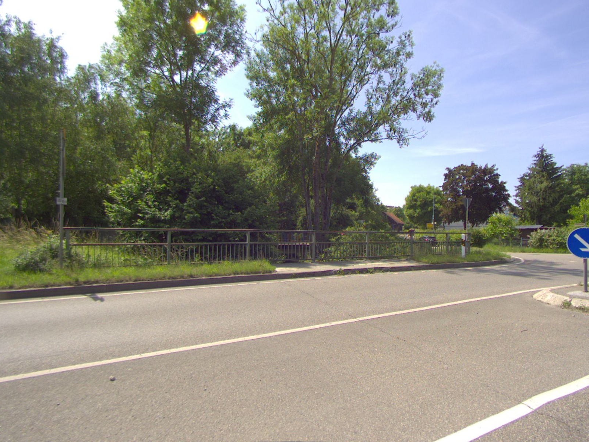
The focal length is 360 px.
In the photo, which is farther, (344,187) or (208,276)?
(344,187)

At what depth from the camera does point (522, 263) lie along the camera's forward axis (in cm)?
1455

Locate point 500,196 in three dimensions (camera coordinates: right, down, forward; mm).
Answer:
(32946, -3739, 58252)

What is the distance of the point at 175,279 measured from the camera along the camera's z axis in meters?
8.04

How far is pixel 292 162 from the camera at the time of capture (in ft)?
77.1

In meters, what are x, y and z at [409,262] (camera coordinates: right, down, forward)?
(3.86, 1.33, 12.15)

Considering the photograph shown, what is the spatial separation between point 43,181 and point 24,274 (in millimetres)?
13110

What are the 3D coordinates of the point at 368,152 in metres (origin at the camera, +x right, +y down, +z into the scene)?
(5.14, -4.59, 25.35)

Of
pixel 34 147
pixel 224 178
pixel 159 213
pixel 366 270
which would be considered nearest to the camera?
pixel 366 270

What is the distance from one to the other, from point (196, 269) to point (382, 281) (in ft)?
14.9

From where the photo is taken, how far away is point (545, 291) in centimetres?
730

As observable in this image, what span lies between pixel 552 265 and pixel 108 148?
73.7 feet

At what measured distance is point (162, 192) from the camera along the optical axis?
12.4m

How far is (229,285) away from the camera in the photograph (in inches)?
312

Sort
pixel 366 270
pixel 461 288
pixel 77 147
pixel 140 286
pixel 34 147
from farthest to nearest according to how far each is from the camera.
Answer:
pixel 77 147
pixel 34 147
pixel 366 270
pixel 461 288
pixel 140 286

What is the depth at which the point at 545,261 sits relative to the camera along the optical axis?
51.5 feet

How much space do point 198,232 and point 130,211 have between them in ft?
8.86

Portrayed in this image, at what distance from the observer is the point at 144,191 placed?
41.0ft

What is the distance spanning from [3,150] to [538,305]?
722 inches

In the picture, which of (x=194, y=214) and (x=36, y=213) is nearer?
(x=194, y=214)

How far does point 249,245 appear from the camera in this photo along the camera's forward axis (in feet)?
42.3

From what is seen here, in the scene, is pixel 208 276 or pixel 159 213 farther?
pixel 159 213

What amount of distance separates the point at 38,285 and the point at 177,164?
7.63 meters
